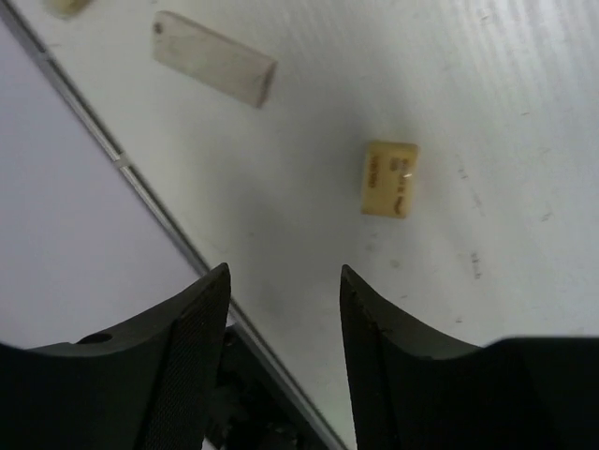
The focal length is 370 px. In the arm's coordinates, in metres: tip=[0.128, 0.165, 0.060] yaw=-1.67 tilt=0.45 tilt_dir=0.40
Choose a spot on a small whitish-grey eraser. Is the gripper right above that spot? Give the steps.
Small whitish-grey eraser: at (188, 47)
Where the gripper would land: (311, 214)
Gap right in the image ~ -0.054 m
Gap up in the image ~ 0.080 m
Image right, in the arm's axes = (cos(yaw), sin(yaw)) = (cos(-1.67), sin(-1.67)) = (-0.099, -0.995)
Image up, in the arm's axes = (-sin(yaw), cos(yaw)) = (0.995, -0.099)
Move = gap right * image right + gap up * image up = -0.054 * (-0.099, -0.995) + 0.080 * (0.995, -0.099) = (0.085, 0.046) m
New position = tip + move = (0.128, 0.165) + (0.085, 0.046) = (0.213, 0.211) m
Length of the move = sqrt(0.085**2 + 0.046**2) = 0.097 m
Lined up (within 0.02 m)? 0.097 >= 0.02, so no
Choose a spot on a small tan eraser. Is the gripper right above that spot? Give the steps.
Small tan eraser: at (387, 187)
Where the gripper would land: (311, 214)
Gap right in the image ~ 0.038 m
Gap up in the image ~ 0.023 m
Image right, in the arm's axes = (cos(yaw), sin(yaw)) = (cos(-1.67), sin(-1.67)) = (-0.099, -0.995)
Image up, in the arm's axes = (-sin(yaw), cos(yaw)) = (0.995, -0.099)
Move = gap right * image right + gap up * image up = 0.038 * (-0.099, -0.995) + 0.023 * (0.995, -0.099) = (0.019, -0.040) m
New position = tip + move = (0.128, 0.165) + (0.019, -0.040) = (0.147, 0.125) m
Length of the move = sqrt(0.019**2 + (-0.040)**2) = 0.044 m
Lined up (within 0.02 m)? 0.044 >= 0.02, so no
